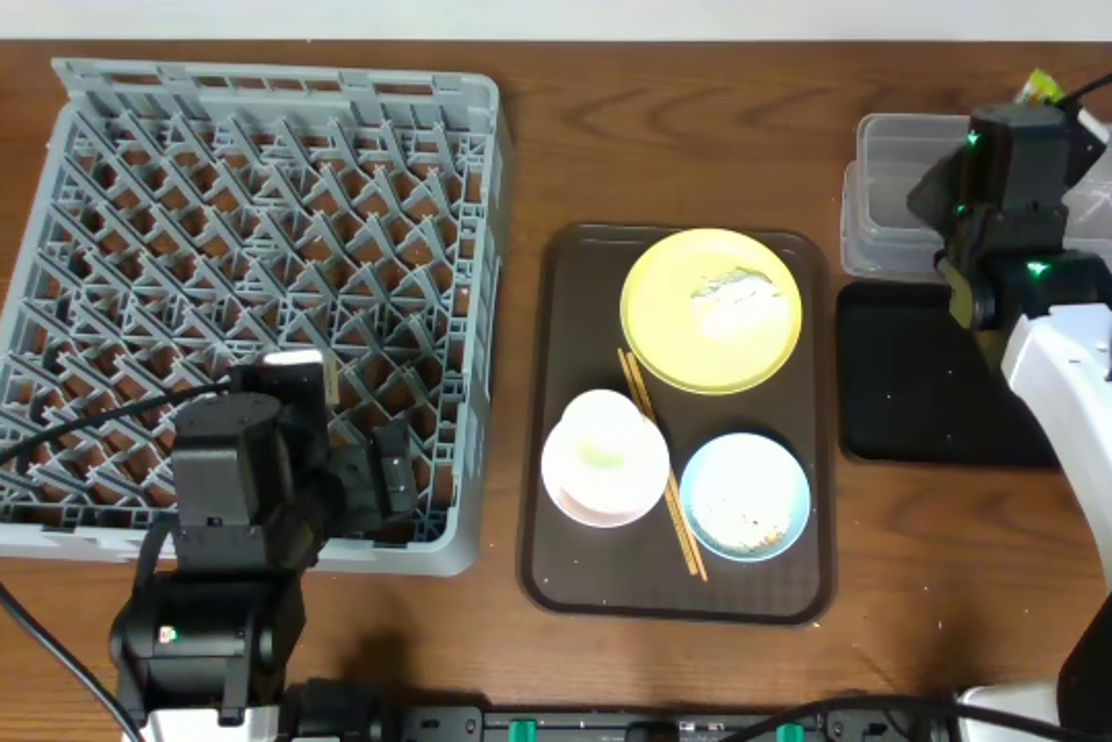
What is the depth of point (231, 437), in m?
0.50
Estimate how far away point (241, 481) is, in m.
0.50
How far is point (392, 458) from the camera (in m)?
0.66
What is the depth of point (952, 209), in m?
0.70
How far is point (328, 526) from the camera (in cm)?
61.0
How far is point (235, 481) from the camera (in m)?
0.50
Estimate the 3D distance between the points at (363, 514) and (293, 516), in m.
0.07
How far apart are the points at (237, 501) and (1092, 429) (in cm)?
45.6
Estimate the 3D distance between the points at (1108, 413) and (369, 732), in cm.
54.2
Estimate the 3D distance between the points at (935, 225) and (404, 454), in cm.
44.6
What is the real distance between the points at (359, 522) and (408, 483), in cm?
4.2
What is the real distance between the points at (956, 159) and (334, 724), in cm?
62.2
